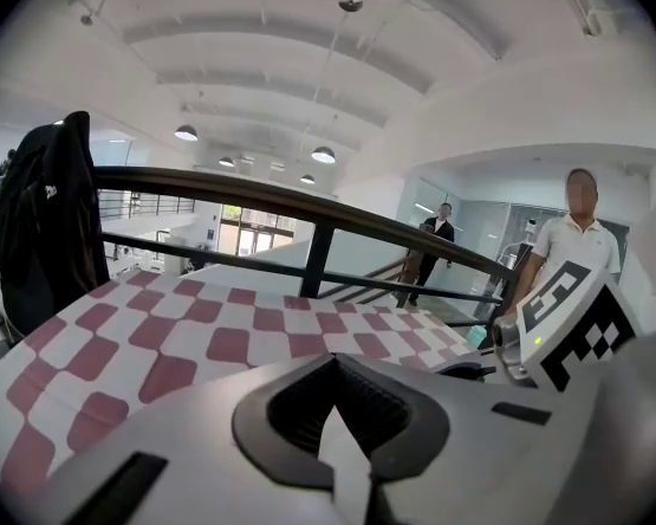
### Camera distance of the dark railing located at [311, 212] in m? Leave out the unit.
0.51

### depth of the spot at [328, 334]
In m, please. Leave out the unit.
0.37

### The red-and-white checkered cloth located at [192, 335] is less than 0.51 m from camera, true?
yes

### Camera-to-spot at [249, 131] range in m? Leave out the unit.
5.06

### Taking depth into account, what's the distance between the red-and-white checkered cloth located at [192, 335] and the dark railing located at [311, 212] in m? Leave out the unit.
0.42

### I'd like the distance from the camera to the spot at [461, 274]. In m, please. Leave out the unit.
3.51

